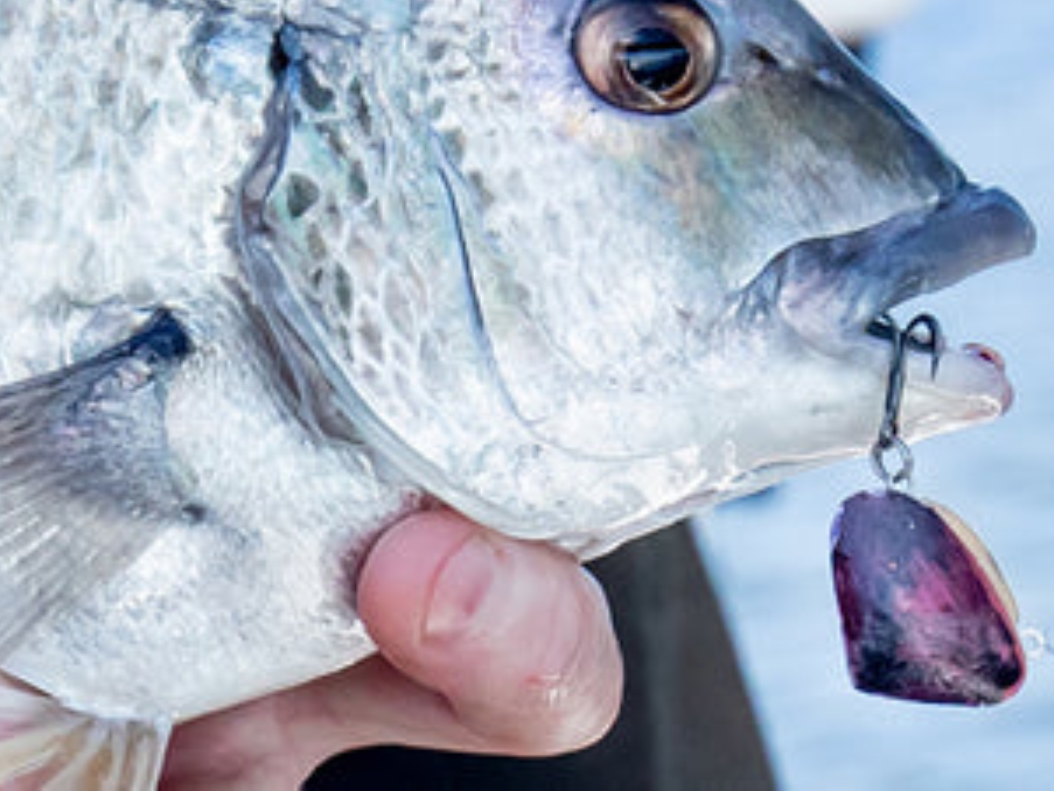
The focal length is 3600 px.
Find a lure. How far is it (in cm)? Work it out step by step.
Pixel: (919, 575)
Opposite edges: (873, 323), (943, 701)
Span in pixels = √((943 - 873)² + (701 - 323)²) = 384 px
True span ≈ 4.2 cm
Depth = focal length · true span / span in pixels = 3600 · 4.2 / 384 = 39.4 cm
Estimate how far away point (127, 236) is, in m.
0.39
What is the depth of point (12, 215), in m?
0.39
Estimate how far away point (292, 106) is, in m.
0.39
